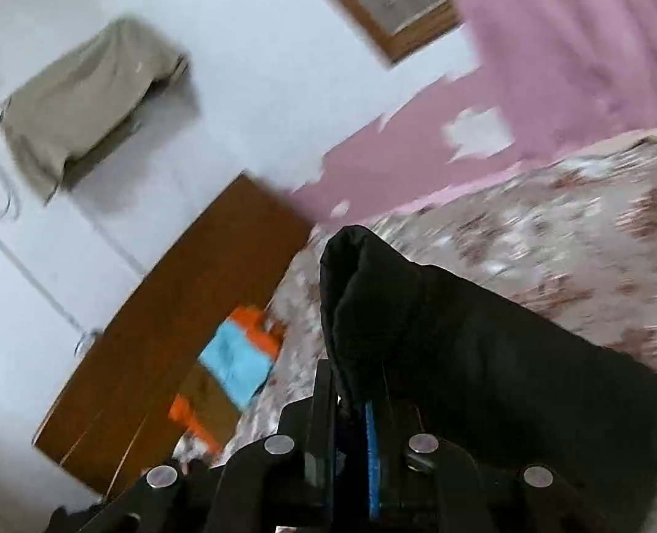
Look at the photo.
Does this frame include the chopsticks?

Nope

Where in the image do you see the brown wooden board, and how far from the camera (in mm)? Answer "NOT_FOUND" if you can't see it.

(168, 339), 1206 millimeters

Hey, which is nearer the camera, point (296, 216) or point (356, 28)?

Point (356, 28)

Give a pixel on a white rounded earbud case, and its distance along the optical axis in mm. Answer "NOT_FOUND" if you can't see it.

NOT_FOUND

